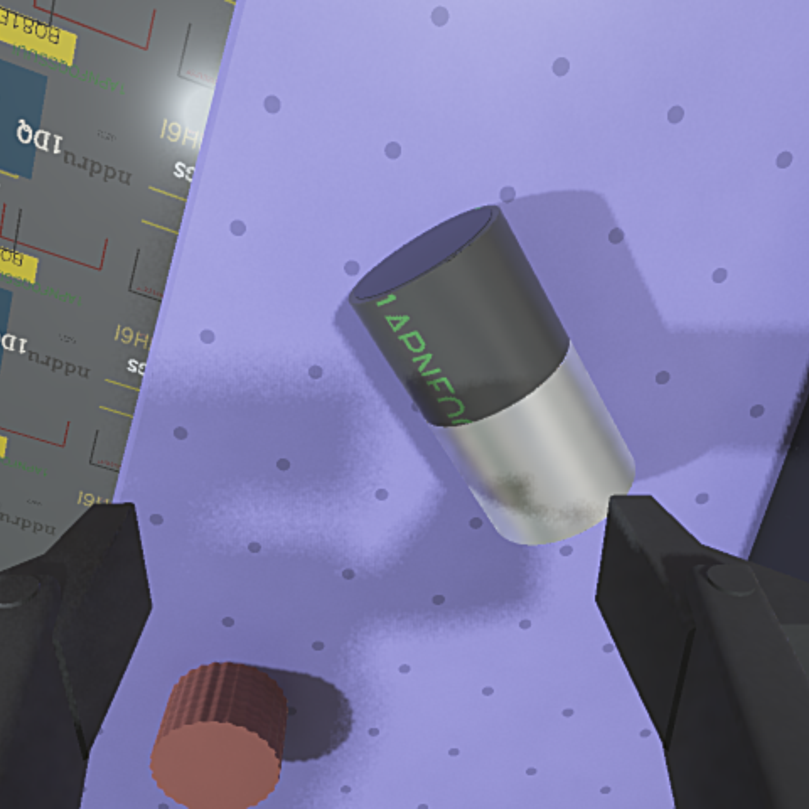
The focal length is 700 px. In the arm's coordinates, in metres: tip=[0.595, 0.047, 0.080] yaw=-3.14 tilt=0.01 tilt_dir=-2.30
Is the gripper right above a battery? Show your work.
Battery: at (496, 376)
Going straight down, the gripper lands at: (368, 375)
Offset right in the image ≈ 0.022 m
Offset up in the image ≈ 0.012 m
Image right, in the arm's axes = (cos(yaw), sin(yaw)) = (cos(-3.14), sin(-3.14)) = (-1.000, -0.002)
Image up, in the arm's axes = (-sin(yaw), cos(yaw)) = (0.002, -1.000)
Move = offset right · image right + offset up · image up = 0.022 · (-1.000, -0.002) + 0.012 · (0.002, -1.000) = (-0.022, -0.012) m
Goal = tip + move = (0.595, 0.047) + (-0.022, -0.012) = (0.573, 0.035) m
Distance to move = √((-0.022)² + (-0.012)²) = 0.025 m
Lined up (within 0.02 m)? 0.025 ≥ 0.02, so no
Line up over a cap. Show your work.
Cap: at (221, 737)
Going straight down, the gripper lands at: (368, 375)
Offset right in the image ≈ -0.039 m
Offset up in the image ≈ -0.088 m
Image right, in the arm's axes = (cos(yaw), sin(yaw)) = (cos(-3.14), sin(-3.14)) = (-1.000, -0.002)
Image up, in the arm's axes = (-sin(yaw), cos(yaw)) = (0.002, -1.000)
Move = offset right · image right + offset up · image up = -0.039 · (-1.000, -0.002) + (-0.088) · (0.002, -1.000) = (0.039, 0.088) m
Goal = tip + move = (0.595, 0.047) + (0.039, 0.088) = (0.634, 0.135) m
Distance to move = √(0.039² + 0.088²) = 0.096 m
Already lined up (within 0.02 m)? 0.096 ≥ 0.02, so no
